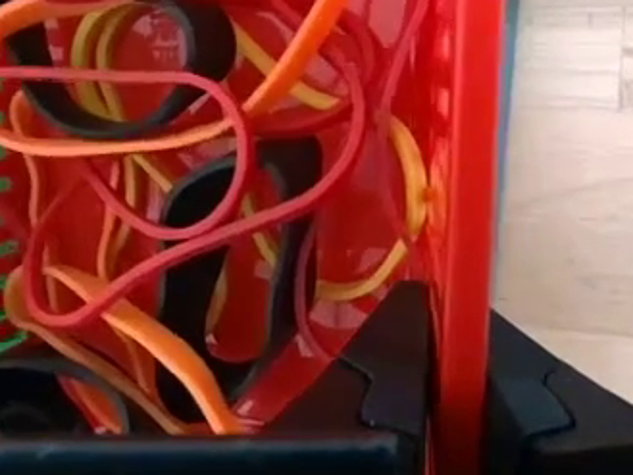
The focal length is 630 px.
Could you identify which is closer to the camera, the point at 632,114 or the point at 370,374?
the point at 370,374

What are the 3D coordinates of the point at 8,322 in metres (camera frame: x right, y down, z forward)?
(-0.087, 0.024, 0.184)

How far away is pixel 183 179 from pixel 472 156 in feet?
0.317

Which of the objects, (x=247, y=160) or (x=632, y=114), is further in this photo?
(x=632, y=114)

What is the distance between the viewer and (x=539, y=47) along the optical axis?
26.7 centimetres

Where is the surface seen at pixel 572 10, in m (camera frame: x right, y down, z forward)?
(0.114, -0.101, 0.262)

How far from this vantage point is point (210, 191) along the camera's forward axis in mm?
147

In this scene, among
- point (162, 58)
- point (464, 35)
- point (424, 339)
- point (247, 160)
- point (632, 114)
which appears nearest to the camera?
point (464, 35)

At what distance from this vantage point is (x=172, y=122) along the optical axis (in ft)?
0.503

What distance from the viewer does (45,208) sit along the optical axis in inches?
6.99

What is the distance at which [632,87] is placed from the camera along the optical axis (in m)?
0.251

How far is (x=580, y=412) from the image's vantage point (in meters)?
0.061

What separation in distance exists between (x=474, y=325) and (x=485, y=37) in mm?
31

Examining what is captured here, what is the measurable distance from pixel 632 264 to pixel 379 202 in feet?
0.485

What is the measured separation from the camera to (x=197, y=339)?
0.518 ft

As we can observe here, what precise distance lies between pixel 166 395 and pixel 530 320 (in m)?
0.165

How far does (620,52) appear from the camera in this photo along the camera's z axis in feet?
0.832

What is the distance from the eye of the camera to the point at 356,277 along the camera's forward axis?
16.1 cm

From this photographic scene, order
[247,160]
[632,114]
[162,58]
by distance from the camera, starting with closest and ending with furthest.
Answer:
[247,160] → [162,58] → [632,114]

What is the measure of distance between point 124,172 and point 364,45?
0.233 feet

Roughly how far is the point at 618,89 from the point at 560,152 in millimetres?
36

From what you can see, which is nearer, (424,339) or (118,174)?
(424,339)

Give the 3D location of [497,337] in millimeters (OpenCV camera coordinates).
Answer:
(23, 13, 80)
